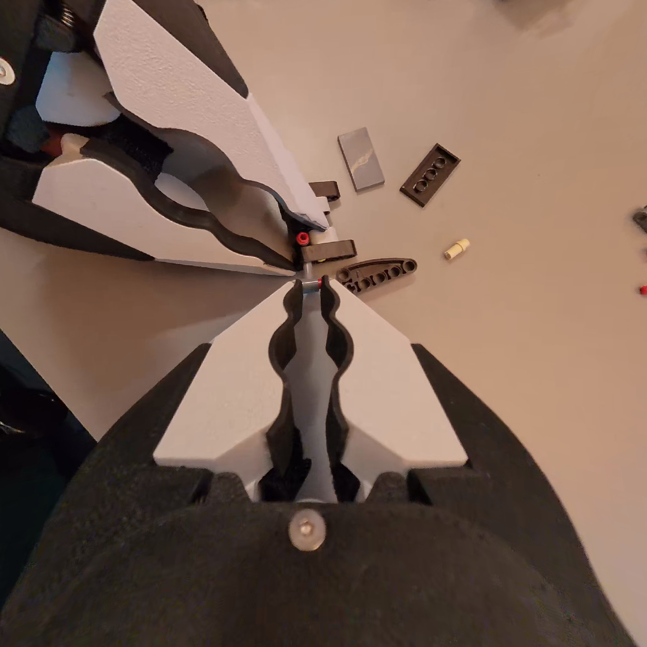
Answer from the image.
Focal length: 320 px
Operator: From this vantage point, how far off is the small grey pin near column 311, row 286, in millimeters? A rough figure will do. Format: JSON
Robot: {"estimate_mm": 156}
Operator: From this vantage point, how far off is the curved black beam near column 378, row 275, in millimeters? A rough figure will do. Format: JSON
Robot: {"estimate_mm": 160}
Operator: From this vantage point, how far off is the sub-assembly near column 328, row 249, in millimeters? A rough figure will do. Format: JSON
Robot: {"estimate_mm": 154}
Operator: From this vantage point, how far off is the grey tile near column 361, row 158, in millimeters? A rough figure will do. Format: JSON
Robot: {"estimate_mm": 166}
